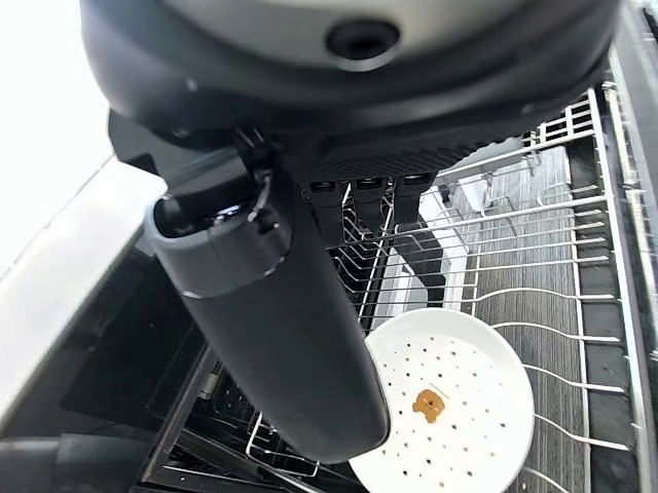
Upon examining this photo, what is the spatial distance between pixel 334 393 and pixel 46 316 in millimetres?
195

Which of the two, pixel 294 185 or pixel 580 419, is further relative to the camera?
pixel 580 419

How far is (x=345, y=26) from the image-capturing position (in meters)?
0.038

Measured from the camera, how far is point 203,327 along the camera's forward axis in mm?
61

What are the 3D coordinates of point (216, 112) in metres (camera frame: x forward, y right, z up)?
(0.046, -0.017, 0.022)

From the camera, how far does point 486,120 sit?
5.0 centimetres

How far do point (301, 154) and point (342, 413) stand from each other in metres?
0.061

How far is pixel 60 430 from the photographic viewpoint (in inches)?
7.46

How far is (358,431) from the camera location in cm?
8.2

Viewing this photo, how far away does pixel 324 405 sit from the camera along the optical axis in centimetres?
7.4

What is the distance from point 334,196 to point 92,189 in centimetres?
16.2

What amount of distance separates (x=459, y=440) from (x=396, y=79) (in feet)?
1.097

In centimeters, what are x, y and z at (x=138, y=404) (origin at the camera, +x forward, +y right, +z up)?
(22.4, -13.7, -10.5)

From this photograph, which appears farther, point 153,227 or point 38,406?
point 38,406

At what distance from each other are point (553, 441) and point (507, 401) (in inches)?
2.31

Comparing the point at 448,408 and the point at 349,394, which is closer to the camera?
the point at 349,394

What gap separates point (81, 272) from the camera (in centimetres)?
19.1

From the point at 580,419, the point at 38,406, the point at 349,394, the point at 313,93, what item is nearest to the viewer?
the point at 313,93

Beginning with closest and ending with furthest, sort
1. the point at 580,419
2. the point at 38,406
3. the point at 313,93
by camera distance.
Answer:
the point at 313,93
the point at 38,406
the point at 580,419

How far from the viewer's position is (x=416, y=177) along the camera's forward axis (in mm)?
105

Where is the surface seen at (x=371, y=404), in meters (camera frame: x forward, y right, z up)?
(0.080, 0.011, -0.037)

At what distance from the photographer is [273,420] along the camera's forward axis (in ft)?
0.252

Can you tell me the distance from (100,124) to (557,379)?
42.7cm
